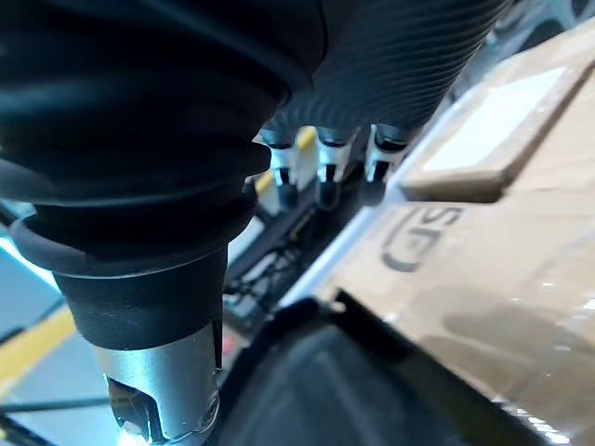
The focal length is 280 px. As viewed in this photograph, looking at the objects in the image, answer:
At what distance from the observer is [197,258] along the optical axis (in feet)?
0.197

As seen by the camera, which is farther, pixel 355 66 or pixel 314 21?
pixel 355 66

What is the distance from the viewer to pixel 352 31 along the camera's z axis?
6.2cm

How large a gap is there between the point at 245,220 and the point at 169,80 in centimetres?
3.3

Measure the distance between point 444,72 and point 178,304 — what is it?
0.093 metres

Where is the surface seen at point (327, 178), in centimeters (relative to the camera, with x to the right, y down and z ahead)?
(2.1, -3.3, 16.3)

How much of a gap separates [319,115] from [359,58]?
1.02 inches

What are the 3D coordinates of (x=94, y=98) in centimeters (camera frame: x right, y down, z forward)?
(-2.7, -1.9, 3.9)

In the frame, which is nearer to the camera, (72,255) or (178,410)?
(72,255)

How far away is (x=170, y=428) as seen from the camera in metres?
0.081

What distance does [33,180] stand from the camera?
1.62 inches

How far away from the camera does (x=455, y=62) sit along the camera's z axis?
74mm

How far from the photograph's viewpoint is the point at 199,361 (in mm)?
79

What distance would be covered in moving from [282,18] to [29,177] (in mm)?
47

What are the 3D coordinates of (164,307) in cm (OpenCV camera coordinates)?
(-2.9, 1.6, 6.5)

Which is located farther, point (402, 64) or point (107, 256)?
point (402, 64)

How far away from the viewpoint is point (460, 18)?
0.201ft

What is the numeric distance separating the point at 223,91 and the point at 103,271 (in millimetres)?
39

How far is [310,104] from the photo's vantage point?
0.089 meters

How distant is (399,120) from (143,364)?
0.353 ft

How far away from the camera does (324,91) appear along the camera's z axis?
0.082 metres
